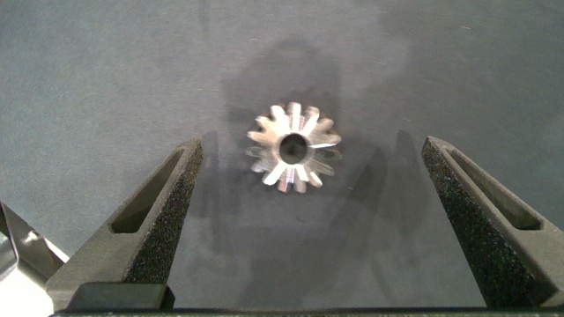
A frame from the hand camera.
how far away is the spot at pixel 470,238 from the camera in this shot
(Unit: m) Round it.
0.09 m
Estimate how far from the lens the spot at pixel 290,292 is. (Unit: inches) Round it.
7 in
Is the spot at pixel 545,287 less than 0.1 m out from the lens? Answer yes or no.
yes
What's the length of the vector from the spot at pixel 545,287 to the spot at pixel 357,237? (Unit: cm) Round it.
11 cm
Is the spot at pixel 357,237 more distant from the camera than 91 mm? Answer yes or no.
yes
